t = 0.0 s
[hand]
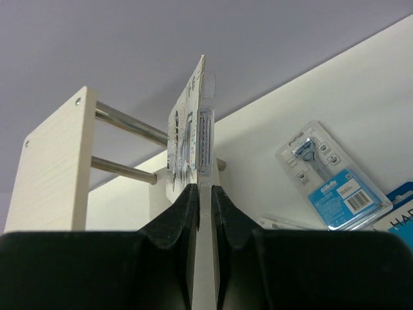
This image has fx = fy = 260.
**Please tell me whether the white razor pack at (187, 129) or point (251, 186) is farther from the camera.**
point (251, 186)

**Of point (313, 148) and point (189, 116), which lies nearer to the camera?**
point (189, 116)

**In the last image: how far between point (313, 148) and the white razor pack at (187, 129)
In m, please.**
roughly 0.365 meters

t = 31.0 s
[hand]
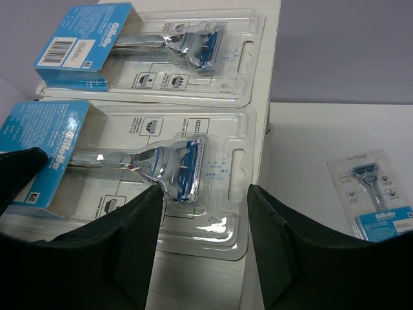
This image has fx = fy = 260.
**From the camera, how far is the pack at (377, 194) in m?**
roughly 0.445 meters

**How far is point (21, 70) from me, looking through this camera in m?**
roughly 0.642 meters

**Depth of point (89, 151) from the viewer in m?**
roughly 0.167 meters

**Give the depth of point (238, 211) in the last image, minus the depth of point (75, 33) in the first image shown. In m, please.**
-0.231 meters

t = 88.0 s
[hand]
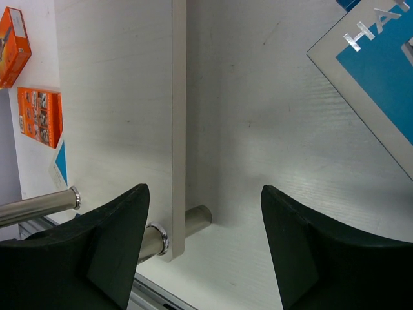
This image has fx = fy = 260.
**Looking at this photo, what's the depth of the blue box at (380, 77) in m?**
roughly 0.137 meters

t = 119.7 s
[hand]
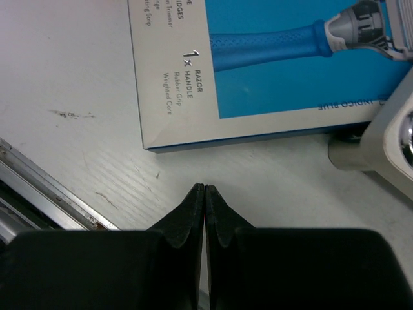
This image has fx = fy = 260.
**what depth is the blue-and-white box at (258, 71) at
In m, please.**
roughly 0.133 meters

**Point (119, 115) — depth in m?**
roughly 0.164 meters

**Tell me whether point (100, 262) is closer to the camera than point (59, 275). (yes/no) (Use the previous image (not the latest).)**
no

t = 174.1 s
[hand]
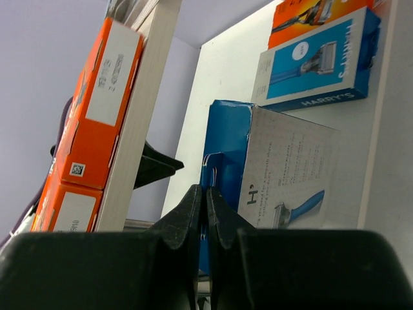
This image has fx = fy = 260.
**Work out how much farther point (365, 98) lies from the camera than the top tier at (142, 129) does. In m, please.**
roughly 0.152 meters

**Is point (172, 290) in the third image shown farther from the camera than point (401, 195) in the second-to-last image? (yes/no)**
yes

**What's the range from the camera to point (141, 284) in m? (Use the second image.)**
roughly 0.104 meters

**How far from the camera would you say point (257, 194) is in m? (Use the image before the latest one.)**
roughly 0.162 meters

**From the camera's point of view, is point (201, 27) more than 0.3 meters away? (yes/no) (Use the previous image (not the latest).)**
no

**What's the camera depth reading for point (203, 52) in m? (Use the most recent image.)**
roughly 0.925 meters

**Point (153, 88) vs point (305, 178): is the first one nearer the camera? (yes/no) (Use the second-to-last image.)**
yes

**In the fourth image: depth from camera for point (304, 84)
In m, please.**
roughly 0.132 meters

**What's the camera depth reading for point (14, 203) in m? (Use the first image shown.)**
roughly 0.377 meters

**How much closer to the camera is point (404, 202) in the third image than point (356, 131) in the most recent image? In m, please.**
0.151 meters

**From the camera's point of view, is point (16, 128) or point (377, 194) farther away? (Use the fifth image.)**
point (16, 128)

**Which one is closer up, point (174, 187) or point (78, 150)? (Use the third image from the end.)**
point (174, 187)

